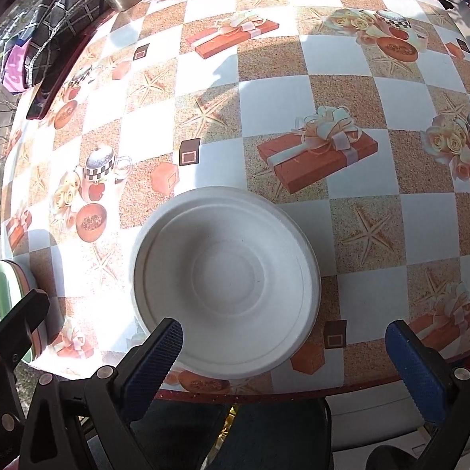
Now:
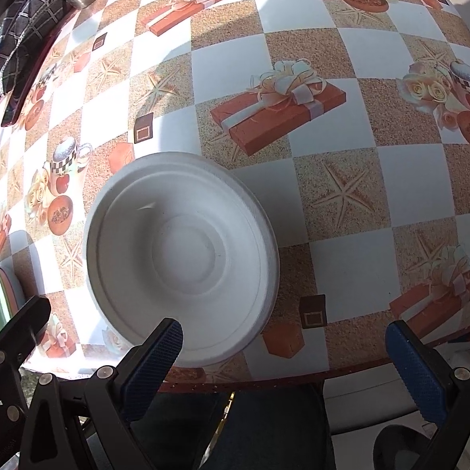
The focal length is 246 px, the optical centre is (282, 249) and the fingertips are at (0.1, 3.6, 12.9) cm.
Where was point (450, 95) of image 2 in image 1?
[465, 147]
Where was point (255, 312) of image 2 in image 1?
[295, 332]
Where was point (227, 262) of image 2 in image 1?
[265, 287]
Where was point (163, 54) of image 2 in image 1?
[211, 80]
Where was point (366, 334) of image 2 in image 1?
[377, 355]
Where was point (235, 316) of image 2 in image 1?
[272, 336]
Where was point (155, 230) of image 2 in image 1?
[199, 254]
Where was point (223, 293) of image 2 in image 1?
[260, 314]
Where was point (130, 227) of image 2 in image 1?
[176, 249]
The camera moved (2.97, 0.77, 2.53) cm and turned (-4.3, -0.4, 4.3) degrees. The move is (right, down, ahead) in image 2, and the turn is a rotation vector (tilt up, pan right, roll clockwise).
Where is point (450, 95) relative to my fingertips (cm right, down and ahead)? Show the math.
In image 1: (465, 147)
Lens distortion: too large to triangulate
Estimated depth ≈ 16.1 cm
Right of the camera ≈ 16.4 cm
Down from the camera ≈ -15.0 cm
From the fingertips = (right, down, depth) - fingertips = (16.4, -15.0, 16.1) - (0.1, 3.6, 12.9) = (16.3, -18.6, 3.2) cm
Between the fingers? no
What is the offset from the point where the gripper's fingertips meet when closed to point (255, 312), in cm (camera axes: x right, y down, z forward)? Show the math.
In image 1: (295, 332)
Lens distortion: small
Without the rotation = (295, 332) rotated by (4.3, 0.4, -4.3) degrees = (302, 311)
Shift in x = 302 - 255 = 47 px
Pixels from centre = 302 - 282 = 20 px
Depth = (focal length * move right - pixels from centre * move ahead) / shift = (246 * 2.97 - 20 * 2.53) / 47 = (730.62 - 50.6) / 47 = 680.02 / 47 = 14.5 cm
Right of the camera = (x - centre x) * depth / focal length = (255 - 282) * 14.5 / 246 = -1.6 cm
Down from the camera = (y - centre y) * depth / focal length = (312 - 249) * 14.5 / 246 = 3.7 cm
From the fingertips = (right, down, depth) - fingertips = (-1.6, 3.7, 14.5) - (0.1, 3.6, 12.9) = (-1.7, 0.1, 1.6) cm
Between the fingers? maybe
